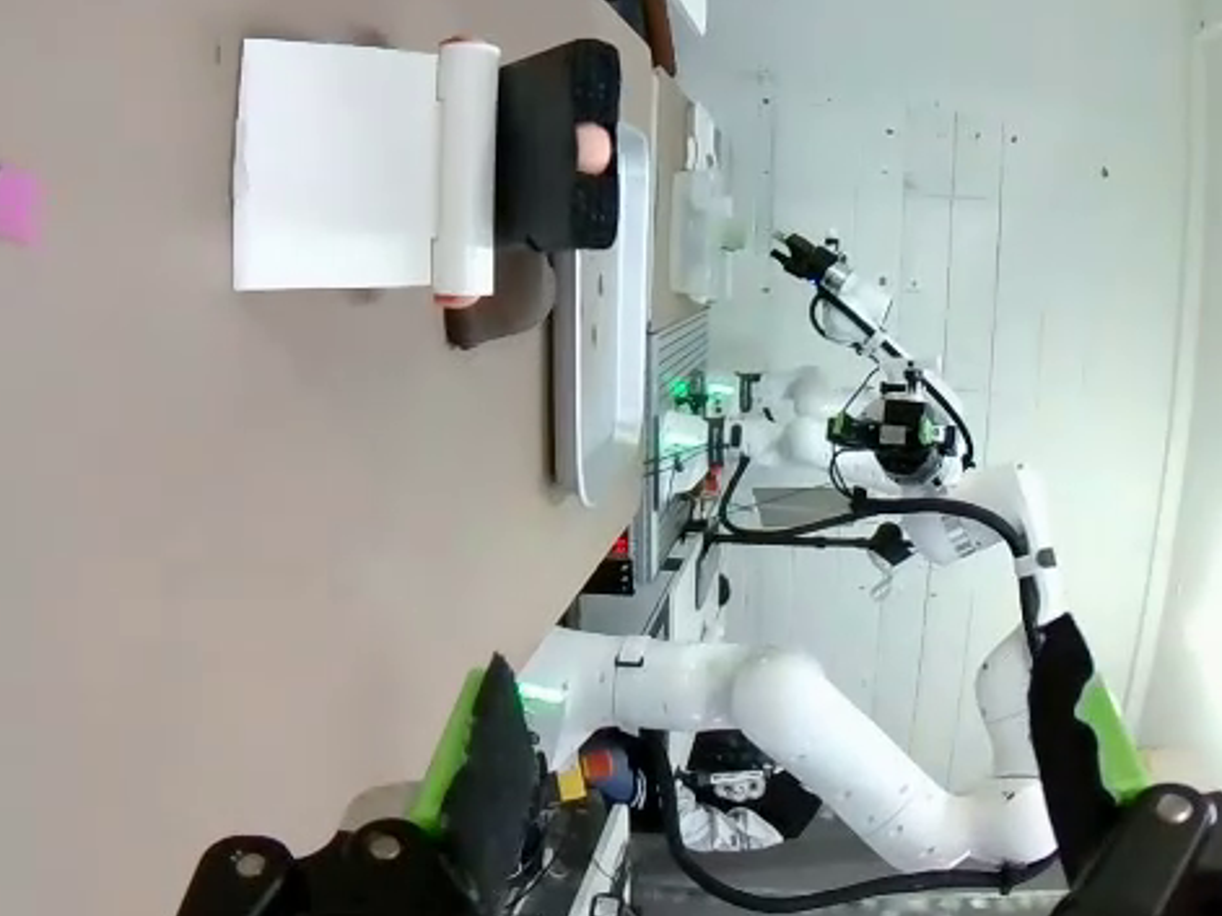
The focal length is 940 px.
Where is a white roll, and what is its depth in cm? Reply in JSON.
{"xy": [468, 76], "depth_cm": 37.6}
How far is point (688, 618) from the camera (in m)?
2.483
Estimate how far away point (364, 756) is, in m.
0.465
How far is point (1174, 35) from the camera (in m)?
3.482
